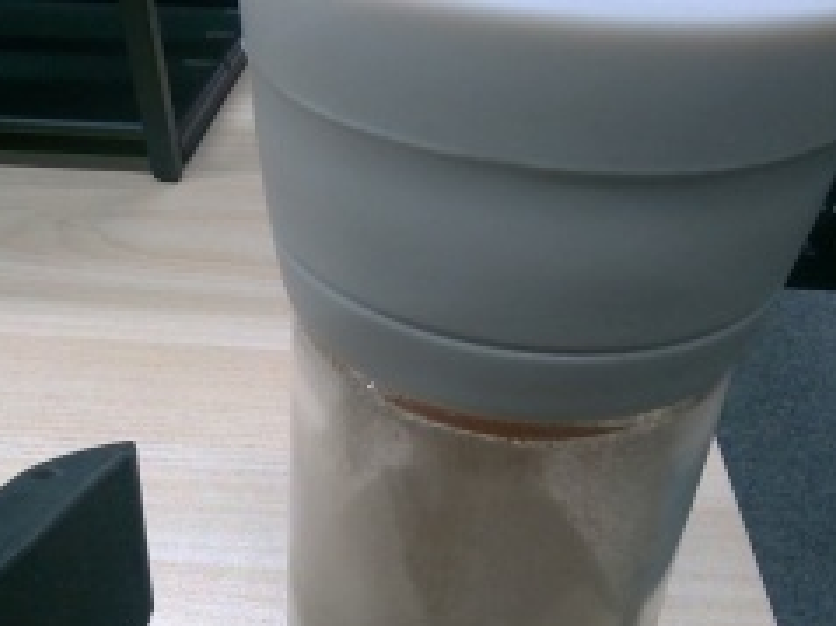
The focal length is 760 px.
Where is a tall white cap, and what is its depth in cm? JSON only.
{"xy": [550, 162], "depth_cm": 5.0}
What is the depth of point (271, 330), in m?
0.228
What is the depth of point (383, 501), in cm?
8.3
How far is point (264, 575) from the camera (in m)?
0.168
